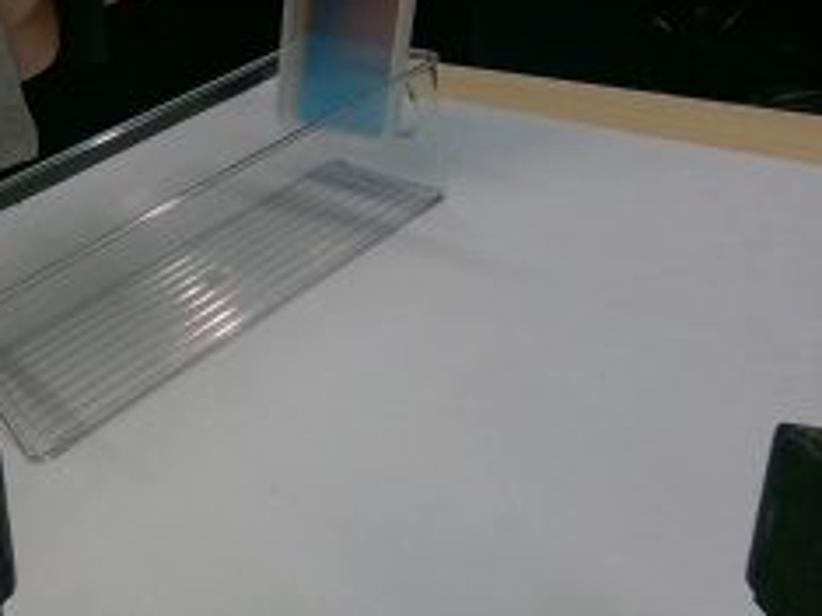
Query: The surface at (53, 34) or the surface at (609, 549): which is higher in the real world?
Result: The surface at (53, 34)
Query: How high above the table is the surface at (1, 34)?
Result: 12.6 cm
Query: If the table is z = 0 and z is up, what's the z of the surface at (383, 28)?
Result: 8.3 cm
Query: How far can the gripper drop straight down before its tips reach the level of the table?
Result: 11.6 cm
